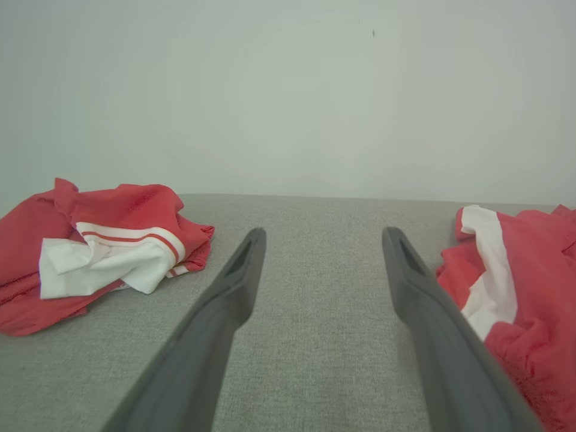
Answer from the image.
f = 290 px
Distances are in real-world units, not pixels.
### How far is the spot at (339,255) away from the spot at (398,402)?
15.2 cm

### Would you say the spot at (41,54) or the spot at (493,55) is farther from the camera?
the spot at (41,54)

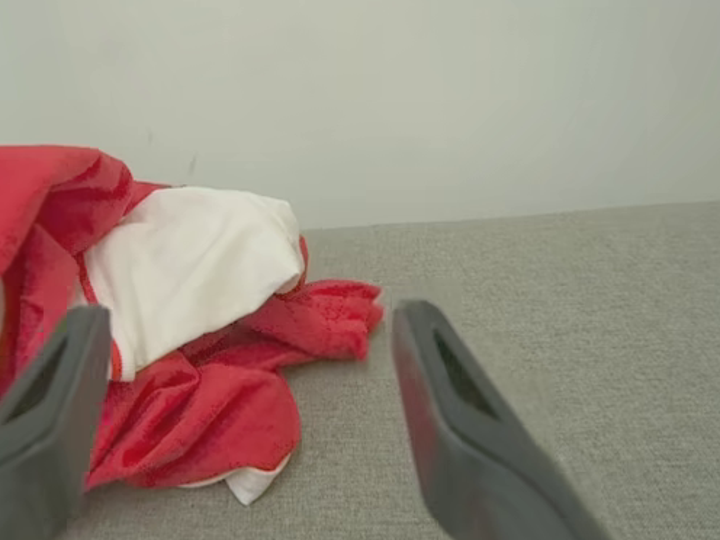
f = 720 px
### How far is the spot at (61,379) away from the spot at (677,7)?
57.9 cm

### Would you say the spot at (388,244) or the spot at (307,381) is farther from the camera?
the spot at (388,244)

